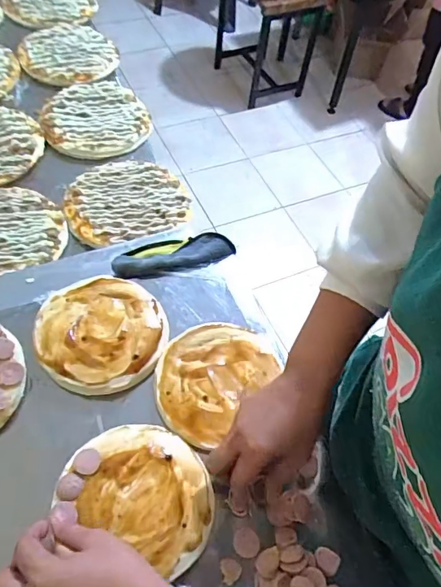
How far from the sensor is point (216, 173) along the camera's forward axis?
6.379 ft

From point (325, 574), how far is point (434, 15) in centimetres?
219.8

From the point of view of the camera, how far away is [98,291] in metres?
0.566

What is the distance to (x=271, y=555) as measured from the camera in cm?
43.7

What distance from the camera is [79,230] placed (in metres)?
0.715

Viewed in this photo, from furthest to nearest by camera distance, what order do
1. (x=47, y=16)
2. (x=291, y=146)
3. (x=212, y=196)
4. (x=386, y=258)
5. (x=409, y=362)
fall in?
1. (x=291, y=146)
2. (x=212, y=196)
3. (x=47, y=16)
4. (x=386, y=258)
5. (x=409, y=362)

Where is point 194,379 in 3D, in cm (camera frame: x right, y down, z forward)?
(-3.0, 9.7, 51.5)

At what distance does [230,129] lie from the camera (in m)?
2.140

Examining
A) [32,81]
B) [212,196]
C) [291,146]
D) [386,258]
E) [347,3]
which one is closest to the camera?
[386,258]

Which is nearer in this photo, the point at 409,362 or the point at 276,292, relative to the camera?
the point at 409,362

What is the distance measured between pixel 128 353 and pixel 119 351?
0.010 metres

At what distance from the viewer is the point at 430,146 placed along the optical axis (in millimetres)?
369

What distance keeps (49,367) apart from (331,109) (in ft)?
7.422

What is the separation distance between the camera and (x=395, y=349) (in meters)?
0.250

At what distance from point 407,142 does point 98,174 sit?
55.6 cm

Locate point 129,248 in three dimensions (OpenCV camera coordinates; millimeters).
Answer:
(-133, -66, 665)

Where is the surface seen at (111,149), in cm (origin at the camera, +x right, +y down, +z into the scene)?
(-20.0, -26.6, 83.5)

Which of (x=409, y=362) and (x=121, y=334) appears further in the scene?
(x=121, y=334)

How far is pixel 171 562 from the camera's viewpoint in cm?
41.6

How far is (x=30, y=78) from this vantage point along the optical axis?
0.955 m

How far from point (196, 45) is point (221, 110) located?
2.093ft

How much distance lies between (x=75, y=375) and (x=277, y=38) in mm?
2516

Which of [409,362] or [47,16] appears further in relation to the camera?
[47,16]
